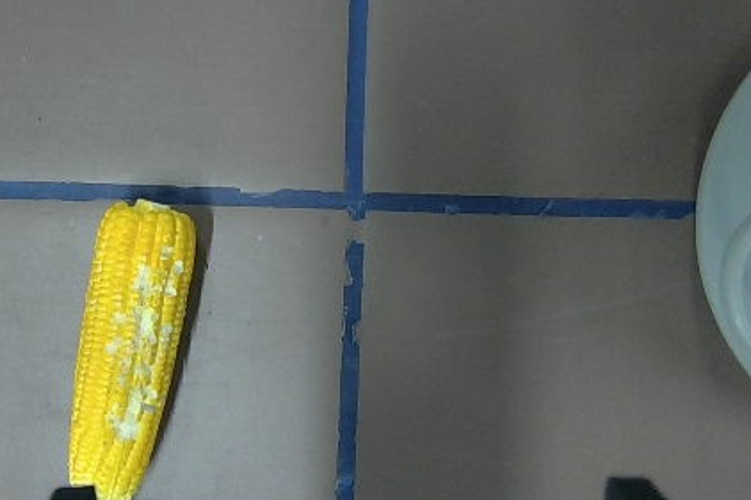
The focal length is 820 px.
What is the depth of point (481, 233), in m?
0.445
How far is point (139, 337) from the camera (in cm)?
41.1
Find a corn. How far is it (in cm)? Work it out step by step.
Pixel: (146, 242)
Edge pixels: (78, 362), (170, 378)
Apparent span = sqrt((170 - 78)^2 + (378 - 362)^2) = 93 px
Physical span: about 4.8 cm
Distance = focal length * physical span / apparent span = 820 * 4.8 / 93 = 42.3 cm
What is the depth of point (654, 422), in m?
0.448
